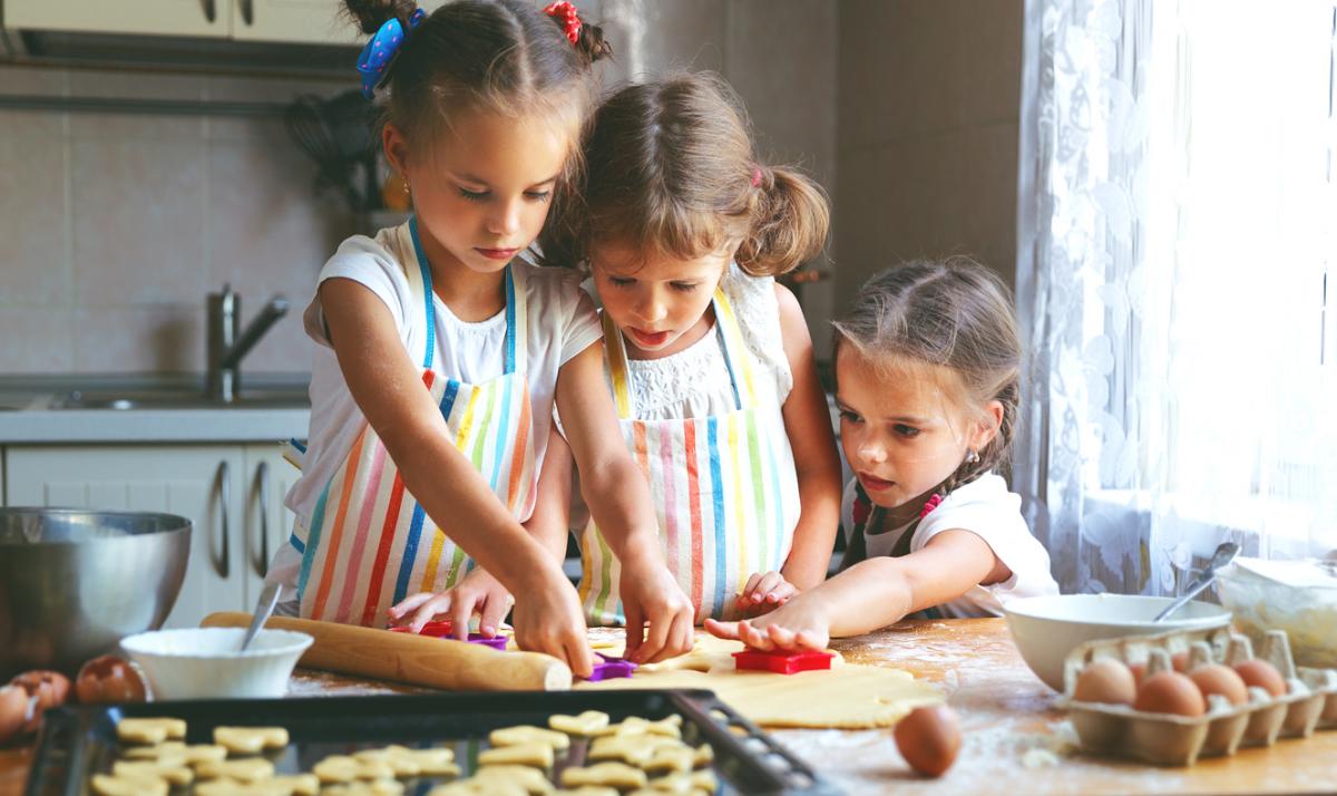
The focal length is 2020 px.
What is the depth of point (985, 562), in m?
1.834
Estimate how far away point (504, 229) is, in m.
1.654
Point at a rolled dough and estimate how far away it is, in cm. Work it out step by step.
Location: (782, 690)
Opposite edges: (579, 682), (940, 701)
Apparent span = √((940 - 579)² + (701 - 682)²) = 361 px
True span ≈ 26.1 cm
Depth = focal length × true span / apparent span = 2020 × 26.1 / 361 = 146.0 cm
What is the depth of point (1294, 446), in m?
1.987
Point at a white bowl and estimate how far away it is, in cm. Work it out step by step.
Location: (1091, 623)
Opposite edges: (1014, 634), (1222, 608)
Apparent span = √((1222 - 1014)² + (634 - 608)²) = 210 px
True span ≈ 15.2 cm
Depth = focal length × true span / apparent span = 2020 × 15.2 / 210 = 146.2 cm
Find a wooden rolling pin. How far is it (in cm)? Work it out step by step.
Location: (415, 657)
Opposite edges: (201, 622), (569, 681)
Apparent span = √((569 - 201)² + (681 - 622)²) = 373 px
True span ≈ 27.1 cm
Depth = focal length × true span / apparent span = 2020 × 27.1 / 373 = 146.8 cm
